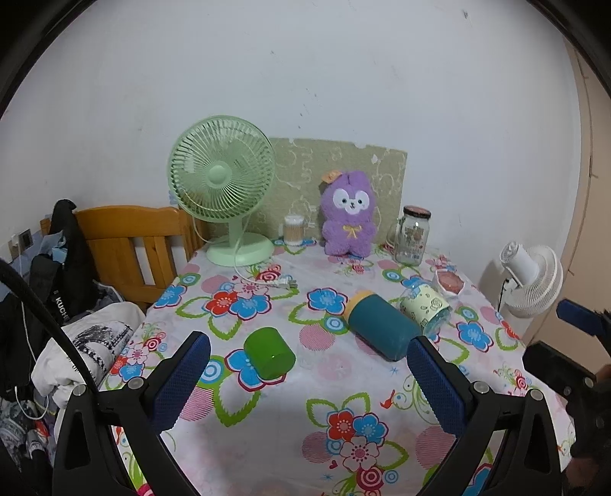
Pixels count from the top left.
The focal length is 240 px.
In a camera coordinate system whose z axis points into the scene, would the purple plush toy sit at a lower z than the green desk fan?
no
Suppose the purple plush toy stays put and the green desk fan gets nudged toward it. Seen from the camera, does the green desk fan slide right or left?
right
Would pushing the green desk fan to the left, as seen from the camera, move it toward the purple plush toy?
no
Suppose a radar at the camera lens pinged once. Would the echo off the purple plush toy arrive after the echo off the green desk fan?
yes
